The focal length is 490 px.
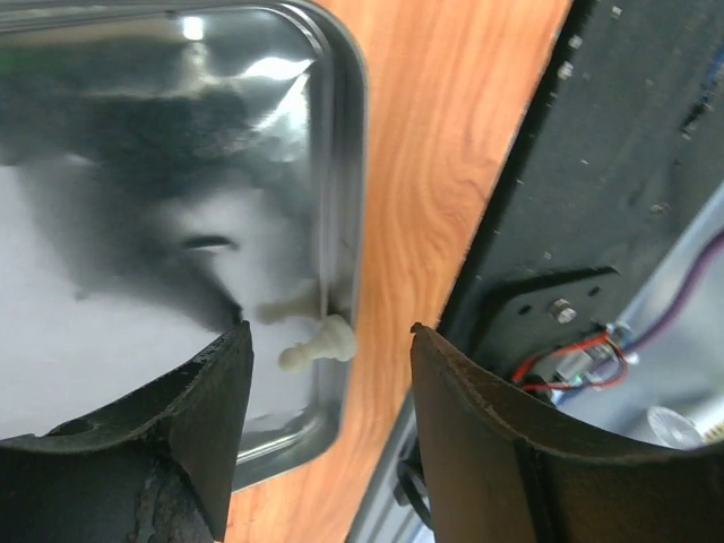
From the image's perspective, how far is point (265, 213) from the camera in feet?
0.408

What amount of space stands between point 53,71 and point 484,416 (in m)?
0.096

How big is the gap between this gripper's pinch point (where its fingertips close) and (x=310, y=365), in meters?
0.036

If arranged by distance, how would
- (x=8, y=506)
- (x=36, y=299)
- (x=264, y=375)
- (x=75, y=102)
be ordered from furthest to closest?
(x=264, y=375)
(x=36, y=299)
(x=75, y=102)
(x=8, y=506)

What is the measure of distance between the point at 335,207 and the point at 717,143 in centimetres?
15.8

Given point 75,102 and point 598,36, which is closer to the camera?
point 75,102

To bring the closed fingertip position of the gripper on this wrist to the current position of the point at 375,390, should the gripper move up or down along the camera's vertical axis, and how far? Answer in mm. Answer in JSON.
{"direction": "down", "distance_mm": 34}

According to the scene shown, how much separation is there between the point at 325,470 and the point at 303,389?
0.089m

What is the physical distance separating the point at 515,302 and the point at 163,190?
15.1 centimetres

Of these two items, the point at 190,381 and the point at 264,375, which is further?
the point at 264,375

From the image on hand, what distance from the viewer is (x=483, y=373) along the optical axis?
107 mm

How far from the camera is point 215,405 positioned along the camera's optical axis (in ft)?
0.317

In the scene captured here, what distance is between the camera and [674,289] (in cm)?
27.7

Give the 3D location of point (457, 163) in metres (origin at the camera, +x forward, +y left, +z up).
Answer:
(0.145, -0.028, 0.031)

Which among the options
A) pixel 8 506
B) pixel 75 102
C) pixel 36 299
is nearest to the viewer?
pixel 8 506

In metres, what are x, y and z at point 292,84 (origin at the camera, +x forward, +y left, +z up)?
(0.105, 0.015, 0.040)

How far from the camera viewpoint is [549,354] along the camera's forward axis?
10.27 inches

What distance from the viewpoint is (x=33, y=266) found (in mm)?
105

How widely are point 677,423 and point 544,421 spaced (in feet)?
1.611

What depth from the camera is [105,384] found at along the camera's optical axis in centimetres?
13.9

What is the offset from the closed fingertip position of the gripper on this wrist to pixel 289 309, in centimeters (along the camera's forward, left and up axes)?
(0.5, 1.4, 0.7)

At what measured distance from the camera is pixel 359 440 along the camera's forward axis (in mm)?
250

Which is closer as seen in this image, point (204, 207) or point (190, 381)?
point (190, 381)

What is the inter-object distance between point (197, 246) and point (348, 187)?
0.042 metres

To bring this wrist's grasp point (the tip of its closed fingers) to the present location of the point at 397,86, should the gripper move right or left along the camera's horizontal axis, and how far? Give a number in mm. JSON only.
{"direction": "right", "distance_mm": 18}

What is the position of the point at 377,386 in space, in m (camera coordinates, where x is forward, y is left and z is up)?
(0.217, -0.006, -0.051)

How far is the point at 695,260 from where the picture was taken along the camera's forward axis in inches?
9.46
